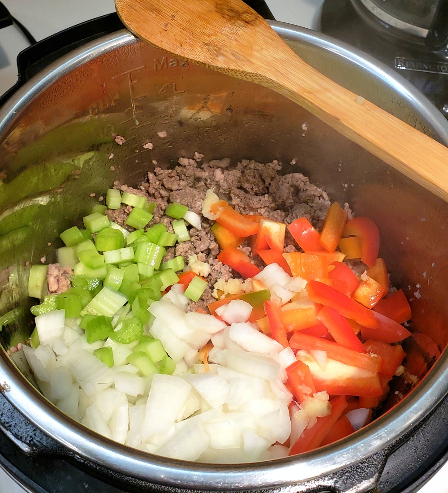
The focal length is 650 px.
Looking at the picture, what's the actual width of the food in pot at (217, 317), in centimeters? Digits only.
19.9

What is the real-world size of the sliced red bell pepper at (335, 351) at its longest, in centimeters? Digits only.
4.7

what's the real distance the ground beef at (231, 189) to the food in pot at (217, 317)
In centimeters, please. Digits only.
8.2

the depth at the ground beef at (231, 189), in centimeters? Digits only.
39.4

